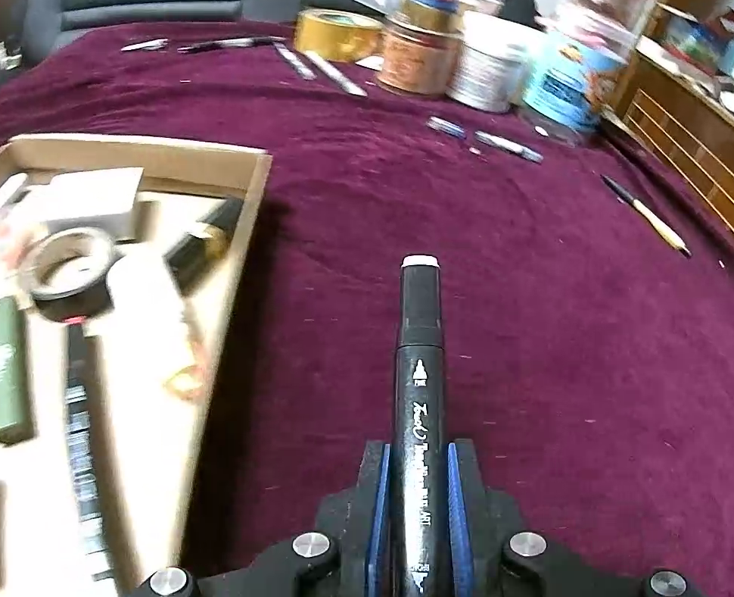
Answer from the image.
the surface at <679, 344> vs the surface at <245, 228> depth delta: 6.6 centimetres
range the surface at <248, 32> to the surface at <679, 344>: 62.7 centimetres
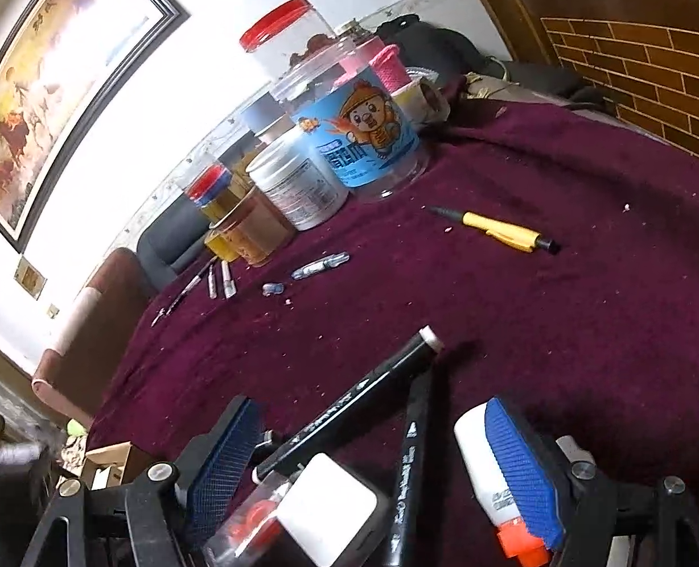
the surface at <95, 268> vs the surface at <99, 110> depth delta: 49.9 centimetres
range the surface at <99, 110> to the surface at <476, 41>: 185.8 centimetres
